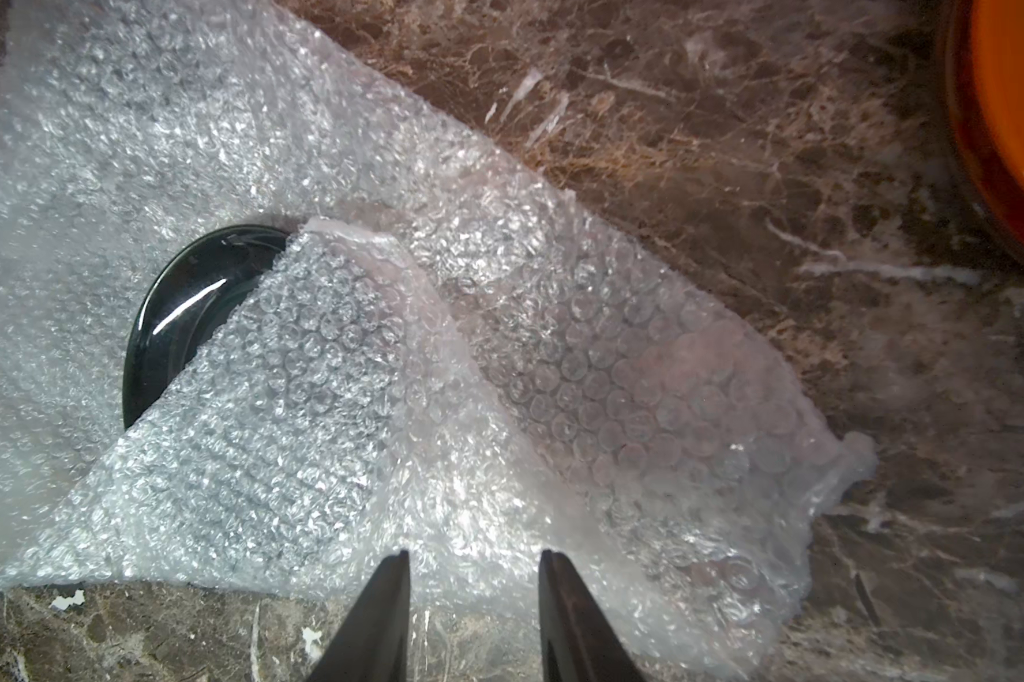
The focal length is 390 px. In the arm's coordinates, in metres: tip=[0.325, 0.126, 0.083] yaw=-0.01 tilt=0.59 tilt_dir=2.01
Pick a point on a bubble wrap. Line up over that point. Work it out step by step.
Bubble wrap: at (340, 390)
Where the gripper would land: (510, 507)
Error right in the picture ≈ -0.069 m
Error up in the picture ≈ 0.041 m
Picture right, in the arm's axes = (cos(yaw), sin(yaw)) = (cos(-0.01), sin(-0.01)) = (1.000, -0.010)
Picture up, in the arm's axes = (-sin(yaw), cos(yaw)) = (0.010, 1.000)
Move = error right · picture right + error up · picture up = -0.069 · (1.000, -0.010) + 0.041 · (0.010, 1.000) = (-0.069, 0.042) m
Goal = tip + move = (0.325, 0.126) + (-0.069, 0.042) = (0.256, 0.168) m
Distance to move = √((-0.069)² + 0.042²) = 0.081 m
Lined up to begin with (within 0.02 m)? 0.081 ≥ 0.02, so no
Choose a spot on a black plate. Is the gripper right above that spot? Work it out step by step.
Black plate: at (184, 312)
Where the gripper would land: (510, 507)
Error right in the picture ≈ -0.153 m
Error up in the picture ≈ 0.073 m
Picture right, in the arm's axes = (cos(yaw), sin(yaw)) = (cos(-0.01), sin(-0.01)) = (1.000, -0.010)
Picture up, in the arm's axes = (-sin(yaw), cos(yaw)) = (0.010, 1.000)
Move = error right · picture right + error up · picture up = -0.153 · (1.000, -0.010) + 0.073 · (0.010, 1.000) = (-0.152, 0.075) m
Goal = tip + move = (0.325, 0.126) + (-0.152, 0.075) = (0.173, 0.201) m
Distance to move = √((-0.152)² + 0.075²) = 0.169 m
Lined up (within 0.02 m)? 0.169 ≥ 0.02, so no
